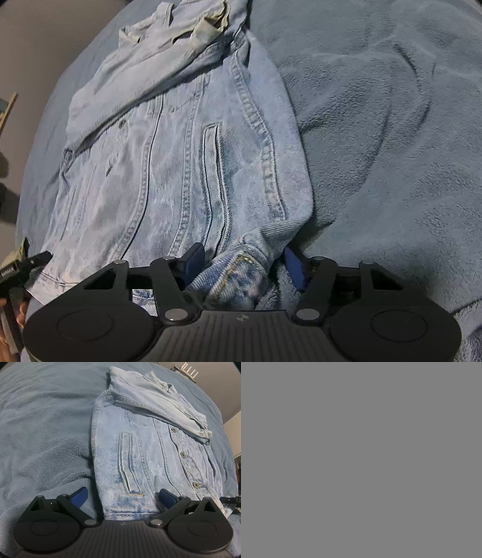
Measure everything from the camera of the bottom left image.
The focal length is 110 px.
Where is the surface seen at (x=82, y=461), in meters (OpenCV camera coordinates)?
(-0.069, -0.003, 0.181)

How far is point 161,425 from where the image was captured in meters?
0.308

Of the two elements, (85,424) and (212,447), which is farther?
(212,447)

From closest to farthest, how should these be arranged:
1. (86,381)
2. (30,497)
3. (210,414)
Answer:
(30,497) → (86,381) → (210,414)

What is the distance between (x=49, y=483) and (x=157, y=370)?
2.735 feet

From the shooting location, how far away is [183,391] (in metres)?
0.532

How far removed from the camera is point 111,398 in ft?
0.845

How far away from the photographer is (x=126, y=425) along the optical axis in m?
0.256

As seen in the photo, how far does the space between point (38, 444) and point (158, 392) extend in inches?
17.94

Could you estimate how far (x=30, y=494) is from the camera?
0.125 metres

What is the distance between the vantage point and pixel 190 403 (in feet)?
1.622

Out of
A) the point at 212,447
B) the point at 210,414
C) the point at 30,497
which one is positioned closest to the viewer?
the point at 30,497

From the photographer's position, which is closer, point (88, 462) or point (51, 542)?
point (51, 542)

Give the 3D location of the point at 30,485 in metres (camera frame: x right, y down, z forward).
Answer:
(-0.149, 0.035, 0.130)

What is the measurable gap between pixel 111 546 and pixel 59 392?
326 millimetres

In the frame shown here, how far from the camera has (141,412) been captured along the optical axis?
0.964 feet

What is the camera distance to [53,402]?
20.3 cm

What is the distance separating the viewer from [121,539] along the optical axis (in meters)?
0.047

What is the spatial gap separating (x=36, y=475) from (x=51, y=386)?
0.849 feet

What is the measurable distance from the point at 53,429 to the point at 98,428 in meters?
0.092

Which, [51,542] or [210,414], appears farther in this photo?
[210,414]

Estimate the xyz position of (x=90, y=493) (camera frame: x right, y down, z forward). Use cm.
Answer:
(-5.2, 4.8, 16.7)

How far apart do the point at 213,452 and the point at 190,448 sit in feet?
0.645
